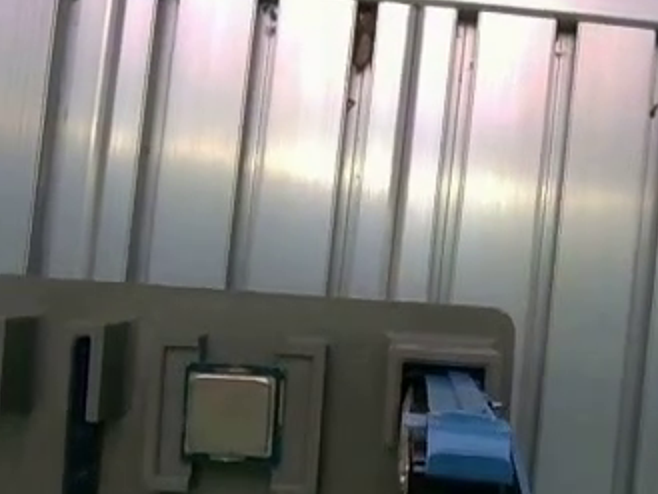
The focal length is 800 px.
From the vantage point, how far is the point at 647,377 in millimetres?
301

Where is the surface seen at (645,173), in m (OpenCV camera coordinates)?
(0.127, -0.030, 0.307)

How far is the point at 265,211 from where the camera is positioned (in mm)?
319

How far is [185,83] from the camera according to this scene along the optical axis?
1.068 ft

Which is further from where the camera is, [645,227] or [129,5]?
[129,5]

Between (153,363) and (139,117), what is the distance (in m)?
0.10

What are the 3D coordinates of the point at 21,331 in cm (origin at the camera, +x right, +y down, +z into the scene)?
(-11.3, 3.1, 30.6)

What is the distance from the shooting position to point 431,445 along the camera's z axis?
0.15 m

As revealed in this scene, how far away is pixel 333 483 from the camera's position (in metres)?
0.30

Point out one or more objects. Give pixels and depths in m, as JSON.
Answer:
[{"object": "disk", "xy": [461, 461], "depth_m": 0.148}, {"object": "square silver processor chip", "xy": [231, 415], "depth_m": 0.295}, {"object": "grey holder", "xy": [259, 341], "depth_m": 0.307}]

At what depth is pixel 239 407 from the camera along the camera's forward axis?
0.968 feet

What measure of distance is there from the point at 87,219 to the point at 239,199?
2.41 inches

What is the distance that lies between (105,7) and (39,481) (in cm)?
18.8

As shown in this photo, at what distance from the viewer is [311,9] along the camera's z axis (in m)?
0.32

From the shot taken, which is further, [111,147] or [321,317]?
[111,147]

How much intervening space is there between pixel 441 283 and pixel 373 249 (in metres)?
0.03

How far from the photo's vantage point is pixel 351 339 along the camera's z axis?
0.995 feet
